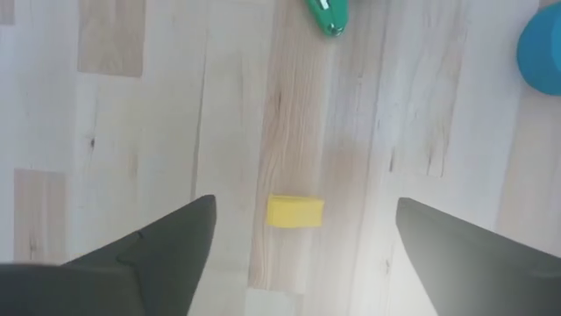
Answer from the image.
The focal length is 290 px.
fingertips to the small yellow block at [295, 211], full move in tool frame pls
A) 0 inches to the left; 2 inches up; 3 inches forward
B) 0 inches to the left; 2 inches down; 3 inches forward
B)
